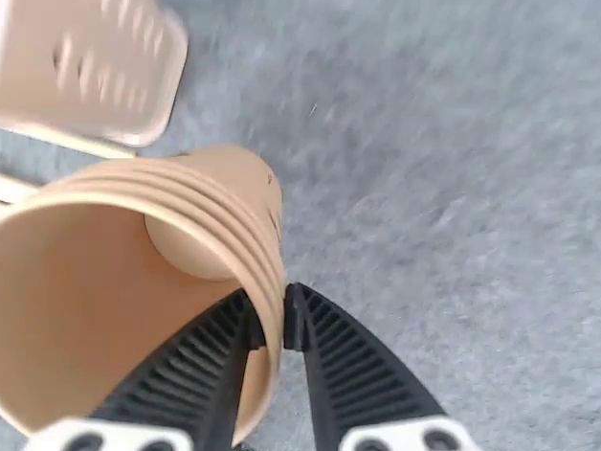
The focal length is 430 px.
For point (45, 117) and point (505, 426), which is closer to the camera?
point (45, 117)

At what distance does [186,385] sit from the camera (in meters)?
0.088

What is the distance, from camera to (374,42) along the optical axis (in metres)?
0.252

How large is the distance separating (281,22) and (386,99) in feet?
0.244

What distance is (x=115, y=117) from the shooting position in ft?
0.597

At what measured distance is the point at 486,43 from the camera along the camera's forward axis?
0.256m

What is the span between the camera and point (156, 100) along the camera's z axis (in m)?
0.230

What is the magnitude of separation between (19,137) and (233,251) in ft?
0.678

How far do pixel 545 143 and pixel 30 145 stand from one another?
1.008ft

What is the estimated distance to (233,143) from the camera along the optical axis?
0.840ft

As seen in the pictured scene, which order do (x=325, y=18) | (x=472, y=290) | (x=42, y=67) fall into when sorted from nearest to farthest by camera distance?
(x=42, y=67) → (x=325, y=18) → (x=472, y=290)

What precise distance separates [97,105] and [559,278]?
11.23 inches

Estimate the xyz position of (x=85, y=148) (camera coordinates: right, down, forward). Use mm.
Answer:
(-122, -44, 250)

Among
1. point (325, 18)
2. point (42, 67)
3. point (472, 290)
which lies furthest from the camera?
point (472, 290)

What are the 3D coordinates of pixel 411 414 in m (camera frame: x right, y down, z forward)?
(0.022, 0.036, 0.083)

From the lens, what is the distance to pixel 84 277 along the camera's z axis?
162 mm

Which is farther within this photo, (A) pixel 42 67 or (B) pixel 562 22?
(B) pixel 562 22

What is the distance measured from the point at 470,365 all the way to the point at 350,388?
0.757 feet

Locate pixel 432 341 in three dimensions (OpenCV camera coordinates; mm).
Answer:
(87, 77, 284)

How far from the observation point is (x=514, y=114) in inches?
10.37

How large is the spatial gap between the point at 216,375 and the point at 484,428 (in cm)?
27.1

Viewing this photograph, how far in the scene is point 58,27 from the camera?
0.114 metres

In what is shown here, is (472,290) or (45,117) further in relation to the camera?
(472,290)
